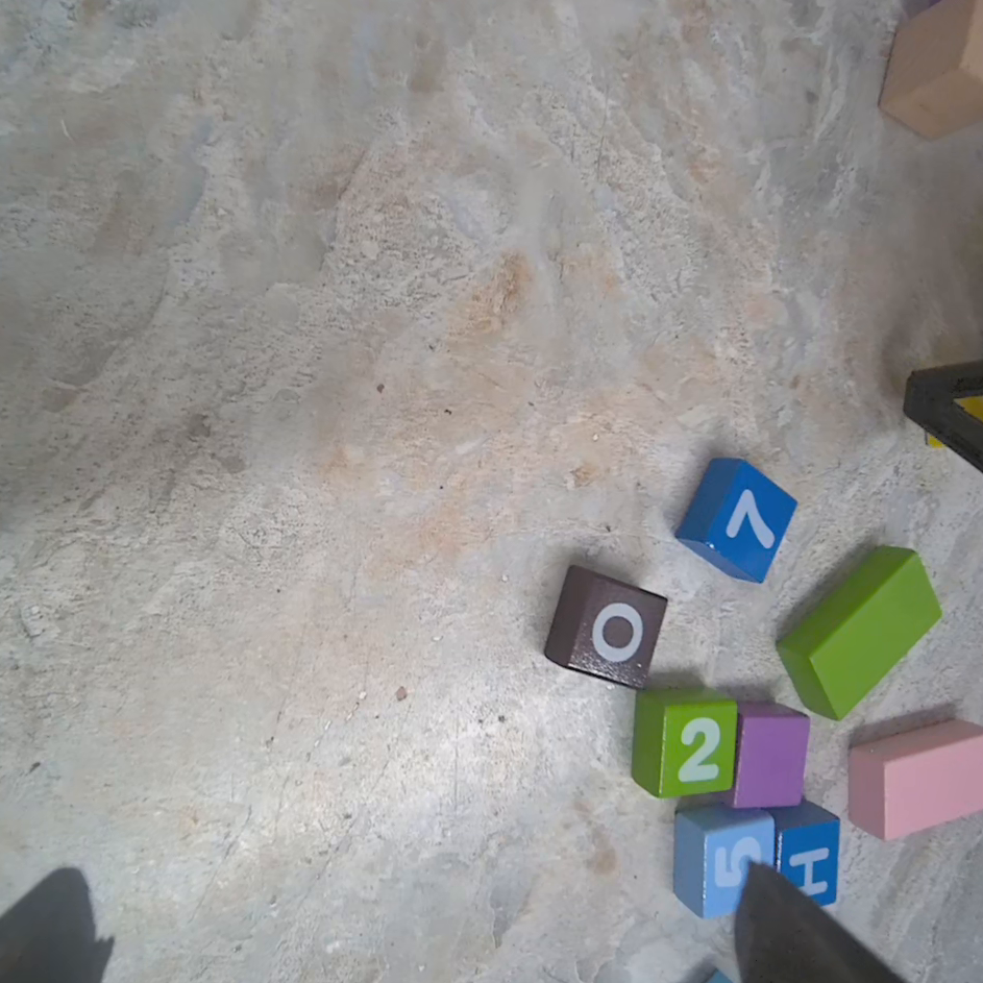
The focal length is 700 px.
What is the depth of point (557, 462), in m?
0.222
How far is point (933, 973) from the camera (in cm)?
29.3
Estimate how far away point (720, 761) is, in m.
0.231
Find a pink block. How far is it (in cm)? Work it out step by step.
Location: (924, 776)
Endpoints: (909, 732), (936, 825)
Size in pixels = √((936 - 909)² + (825 - 732)²) = 97 px
Real size ≈ 3.5 cm
Depth = focal length × real size / size in pixels = 700 × 3.5 / 97 = 25.3 cm
